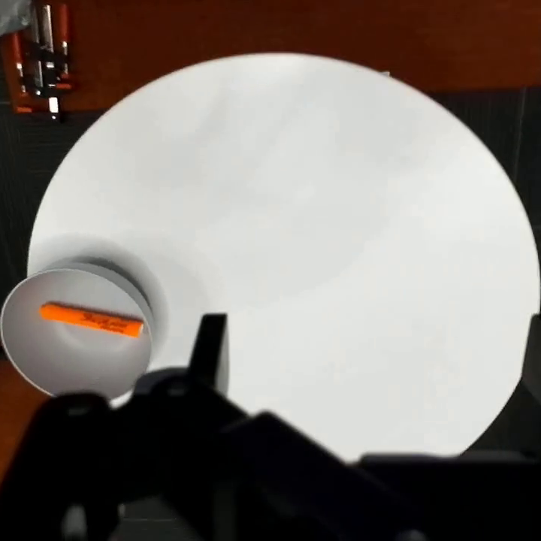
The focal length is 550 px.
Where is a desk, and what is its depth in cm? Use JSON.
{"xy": [312, 188], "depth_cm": 59.8}
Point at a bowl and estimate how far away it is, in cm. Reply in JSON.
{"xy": [72, 364], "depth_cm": 67.8}
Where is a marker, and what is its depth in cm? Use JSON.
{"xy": [91, 318], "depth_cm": 65.9}
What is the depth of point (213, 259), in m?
0.635
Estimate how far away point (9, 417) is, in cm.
172.5
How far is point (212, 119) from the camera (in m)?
0.574
